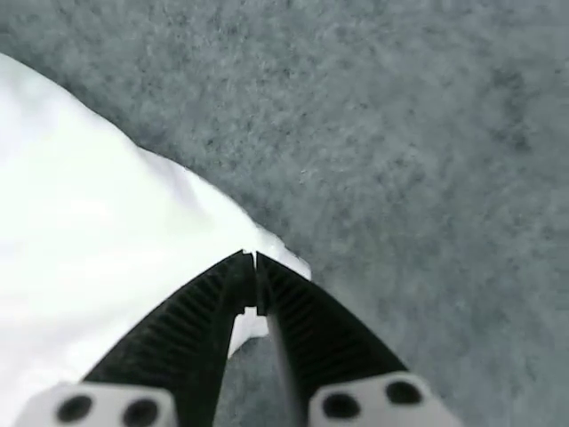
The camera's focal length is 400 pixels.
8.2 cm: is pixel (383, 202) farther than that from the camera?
Yes.
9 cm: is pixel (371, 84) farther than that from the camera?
Yes.
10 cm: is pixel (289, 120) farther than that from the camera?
Yes.
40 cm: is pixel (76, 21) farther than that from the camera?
No.
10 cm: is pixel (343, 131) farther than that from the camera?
Yes.
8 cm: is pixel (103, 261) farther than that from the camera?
Yes.
